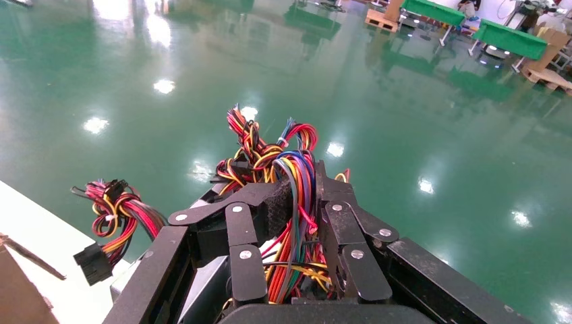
1. Determine whether pixel (173, 45) is positioned farther from the camera than pixel (9, 137).
yes
2. Would you say pixel (65, 132) sits under 1 m away from the camera?
no
3. Pixel (337, 109) and pixel (295, 63): distance? Report lengths in meters.
about 0.79 m
4. How far does pixel (65, 132) sit from pixel (301, 68)? Report lengths in meters.
about 2.05 m
5. Estimate how far pixel (173, 45) lies from pixel (9, 137) in the physical scene. Report lengths in meters.
about 1.55 m
6. Say the depth of pixel (337, 109). Report lengths in meters.
about 2.50 m
7. Is pixel (295, 63) nearer than 1 m to the camera or not?
no
8. Depth to pixel (221, 54), please. Report lengths in meters.
about 2.76 m
